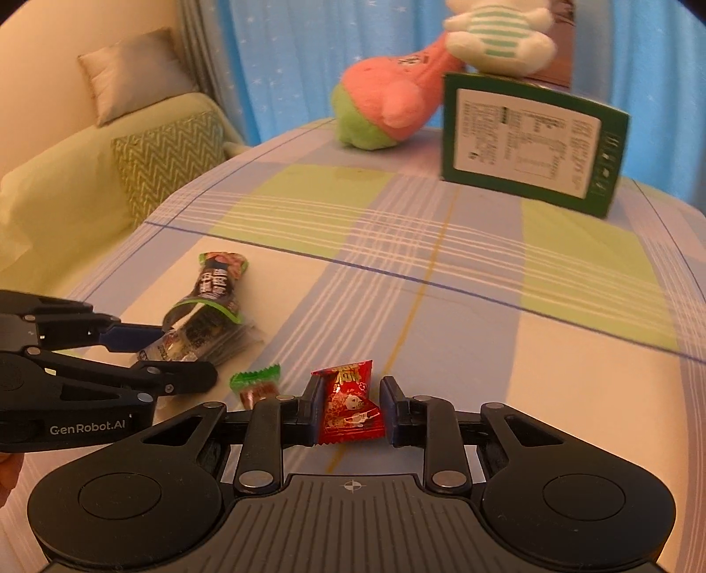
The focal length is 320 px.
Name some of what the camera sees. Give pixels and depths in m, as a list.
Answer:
- red candy packet (350, 407): 0.132 m

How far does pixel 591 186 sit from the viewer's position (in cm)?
26.7

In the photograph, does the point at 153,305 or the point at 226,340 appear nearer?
the point at 226,340

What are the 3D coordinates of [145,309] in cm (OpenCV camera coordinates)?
(-17.3, 0.3, 24.0)

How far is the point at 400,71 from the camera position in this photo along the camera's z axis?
36.3 centimetres

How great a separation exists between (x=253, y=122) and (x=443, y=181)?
3.687ft

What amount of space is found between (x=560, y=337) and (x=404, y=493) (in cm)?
18.4

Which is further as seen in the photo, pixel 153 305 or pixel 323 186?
pixel 323 186

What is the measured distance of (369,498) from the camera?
0.052 metres

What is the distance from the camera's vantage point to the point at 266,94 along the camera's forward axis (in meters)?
1.005

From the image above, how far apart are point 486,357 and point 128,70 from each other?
1.447 metres

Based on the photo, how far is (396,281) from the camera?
0.236 meters

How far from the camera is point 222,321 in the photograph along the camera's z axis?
0.188 m

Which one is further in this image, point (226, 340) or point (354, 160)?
point (354, 160)

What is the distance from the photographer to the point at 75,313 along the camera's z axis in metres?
0.150

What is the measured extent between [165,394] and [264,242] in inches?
6.87

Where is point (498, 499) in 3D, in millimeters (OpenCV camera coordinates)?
(27, 36, 49)

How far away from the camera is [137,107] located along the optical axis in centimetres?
88.2
